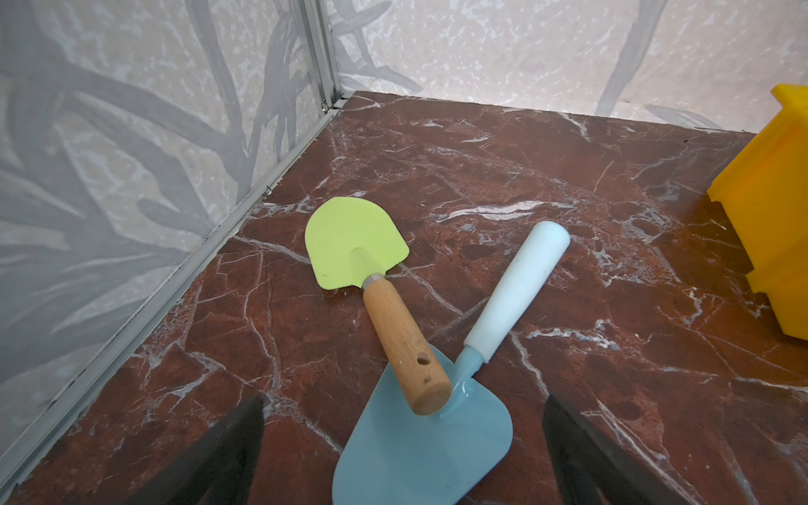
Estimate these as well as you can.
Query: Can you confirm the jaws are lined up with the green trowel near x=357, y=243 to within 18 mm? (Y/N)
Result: N
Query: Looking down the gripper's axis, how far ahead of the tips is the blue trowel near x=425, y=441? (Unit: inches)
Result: about 0.8 in
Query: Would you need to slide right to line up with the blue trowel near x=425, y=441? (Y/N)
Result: Y
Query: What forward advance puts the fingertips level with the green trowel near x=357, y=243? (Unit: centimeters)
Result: about 14.2 cm
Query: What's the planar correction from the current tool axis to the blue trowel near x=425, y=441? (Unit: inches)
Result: right by 0.4 in / down by 2.0 in
